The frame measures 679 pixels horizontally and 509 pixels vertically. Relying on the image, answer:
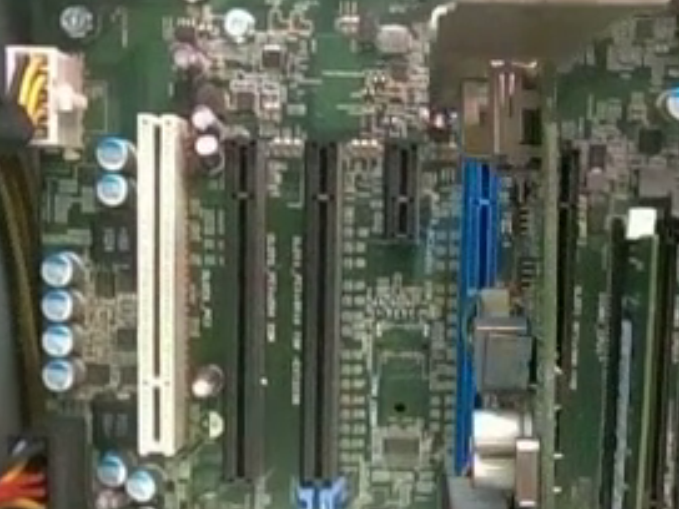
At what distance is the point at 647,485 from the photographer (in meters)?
0.254

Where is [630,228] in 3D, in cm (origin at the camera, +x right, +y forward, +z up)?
(7.1, 23.6, 0.6)

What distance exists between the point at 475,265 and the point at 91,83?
11.0cm

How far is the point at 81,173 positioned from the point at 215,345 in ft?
0.186

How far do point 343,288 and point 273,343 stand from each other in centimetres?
2.4

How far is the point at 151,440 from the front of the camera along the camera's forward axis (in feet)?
0.827

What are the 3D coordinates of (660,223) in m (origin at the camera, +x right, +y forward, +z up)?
(0.081, 0.244, 0.008)

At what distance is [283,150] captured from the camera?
261 millimetres

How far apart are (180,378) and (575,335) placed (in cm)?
10.4

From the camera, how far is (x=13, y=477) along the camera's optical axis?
23.6 centimetres

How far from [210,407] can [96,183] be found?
66 mm

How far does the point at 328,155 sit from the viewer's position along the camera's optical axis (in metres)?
0.252

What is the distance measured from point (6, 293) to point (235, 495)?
0.080m

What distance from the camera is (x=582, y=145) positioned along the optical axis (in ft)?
0.838

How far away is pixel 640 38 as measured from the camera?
0.253 meters

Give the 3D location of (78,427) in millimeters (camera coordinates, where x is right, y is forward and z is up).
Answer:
(-67, 258, -45)

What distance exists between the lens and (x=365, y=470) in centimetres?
26.2

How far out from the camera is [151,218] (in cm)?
25.2
